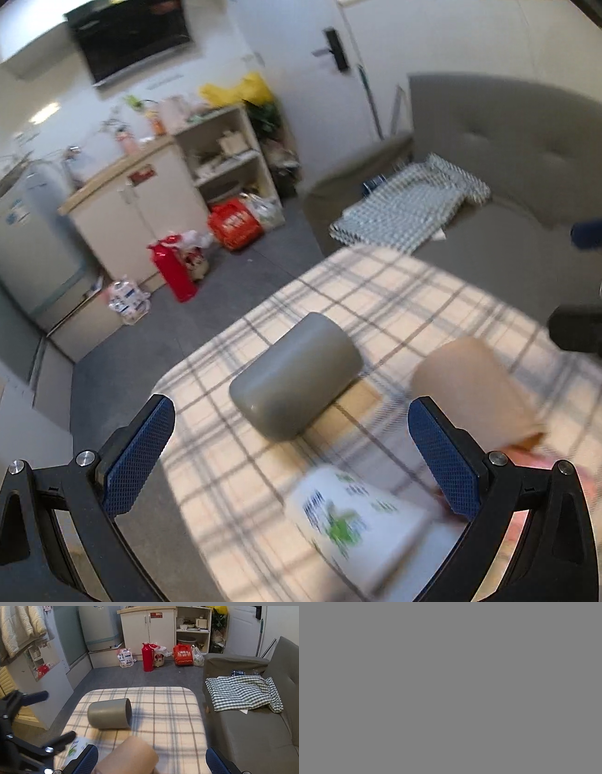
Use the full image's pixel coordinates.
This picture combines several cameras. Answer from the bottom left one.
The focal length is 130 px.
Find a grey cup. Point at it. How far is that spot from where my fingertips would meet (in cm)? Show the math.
Where the fingertips would meet: pixel (153, 744), depth ≈ 12.9 cm
Grey cup: pixel (110, 714), depth ≈ 28.1 cm
Forward = object depth - fingertip depth = 28.1 - 12.9 = 15.2 cm
Right of the fingertips ≈ -9.6 cm
Down from the fingertips ≈ -2.6 cm
Total distance = √(forward² + right² + down²) = √(15.2² + (-9.6)² + (-2.6)²) = 18.2 cm
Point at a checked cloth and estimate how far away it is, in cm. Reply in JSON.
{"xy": [245, 691], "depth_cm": 62.3}
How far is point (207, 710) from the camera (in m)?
1.002
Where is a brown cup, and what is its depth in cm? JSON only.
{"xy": [129, 767], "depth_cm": 17.5}
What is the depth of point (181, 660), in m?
1.535
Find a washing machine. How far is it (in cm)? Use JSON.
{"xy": [99, 622], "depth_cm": 131.1}
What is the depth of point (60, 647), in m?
1.083
